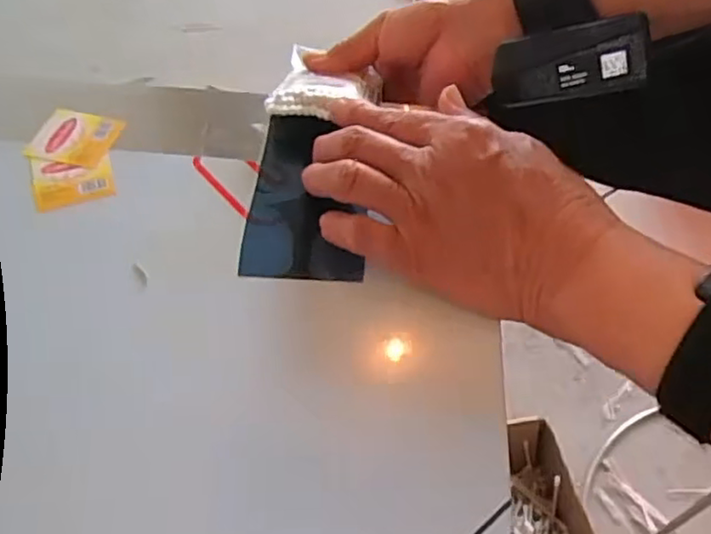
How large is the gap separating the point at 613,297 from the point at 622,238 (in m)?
0.027

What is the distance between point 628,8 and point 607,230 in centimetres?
12.2

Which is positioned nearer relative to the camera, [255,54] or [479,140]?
[479,140]

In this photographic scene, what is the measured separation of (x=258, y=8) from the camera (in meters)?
1.236

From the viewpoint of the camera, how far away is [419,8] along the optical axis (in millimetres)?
378

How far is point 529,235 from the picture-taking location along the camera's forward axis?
0.887 feet

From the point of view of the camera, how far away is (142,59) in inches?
45.66

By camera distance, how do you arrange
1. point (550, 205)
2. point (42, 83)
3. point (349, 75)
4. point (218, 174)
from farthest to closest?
point (42, 83) > point (349, 75) > point (218, 174) > point (550, 205)

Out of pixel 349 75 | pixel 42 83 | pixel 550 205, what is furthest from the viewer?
pixel 42 83

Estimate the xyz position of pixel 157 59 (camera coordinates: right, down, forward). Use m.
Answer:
(-0.352, -0.369, 1.165)

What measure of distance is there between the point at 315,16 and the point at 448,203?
109.6 centimetres

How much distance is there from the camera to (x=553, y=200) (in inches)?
10.92

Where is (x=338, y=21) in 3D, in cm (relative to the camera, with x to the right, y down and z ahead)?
(-3.4, -48.1, 128.3)

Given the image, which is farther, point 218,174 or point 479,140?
point 218,174

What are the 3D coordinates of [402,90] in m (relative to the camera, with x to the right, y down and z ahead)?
(0.029, -0.110, 0.408)

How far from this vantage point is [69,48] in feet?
3.768

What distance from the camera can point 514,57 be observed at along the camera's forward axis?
32.0 cm

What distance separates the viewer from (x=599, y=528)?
682mm

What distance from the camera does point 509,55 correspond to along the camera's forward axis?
321mm

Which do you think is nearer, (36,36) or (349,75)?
(349,75)

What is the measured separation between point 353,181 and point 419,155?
0.032m

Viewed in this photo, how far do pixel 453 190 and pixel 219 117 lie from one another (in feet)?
0.536

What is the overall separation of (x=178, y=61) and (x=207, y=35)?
81mm
